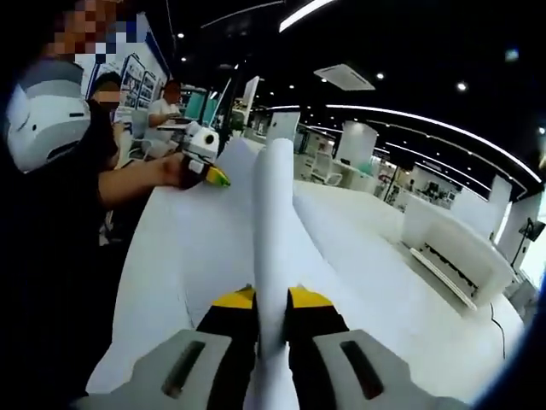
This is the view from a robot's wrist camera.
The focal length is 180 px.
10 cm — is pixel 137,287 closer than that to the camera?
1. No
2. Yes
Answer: 1.
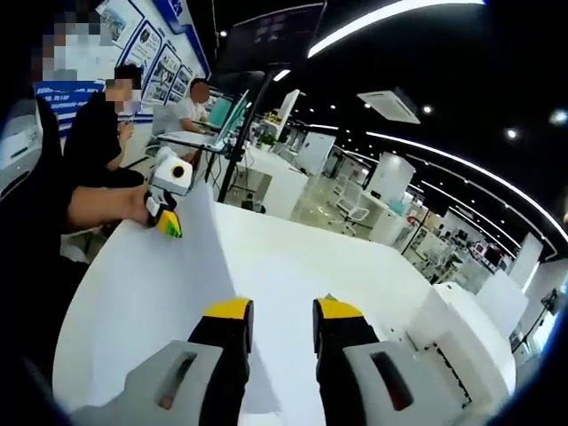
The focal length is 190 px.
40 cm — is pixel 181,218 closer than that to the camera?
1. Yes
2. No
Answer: 1.
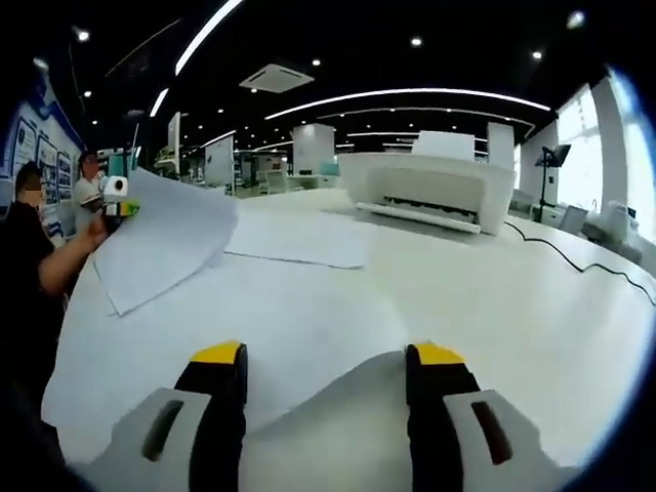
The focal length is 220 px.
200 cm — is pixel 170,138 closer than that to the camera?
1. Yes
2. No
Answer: 2.
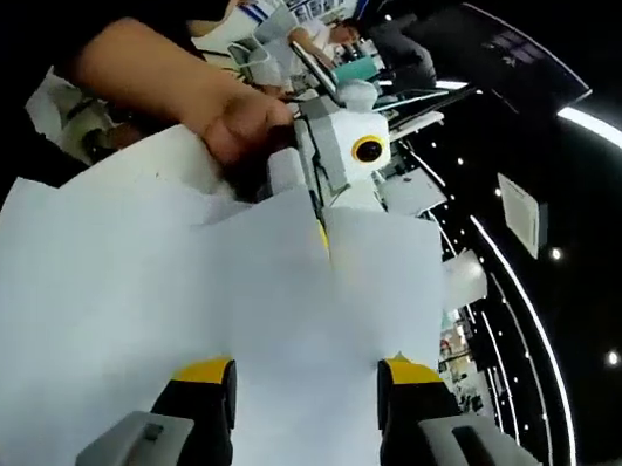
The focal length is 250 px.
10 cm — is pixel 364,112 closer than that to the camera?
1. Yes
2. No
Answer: 2.
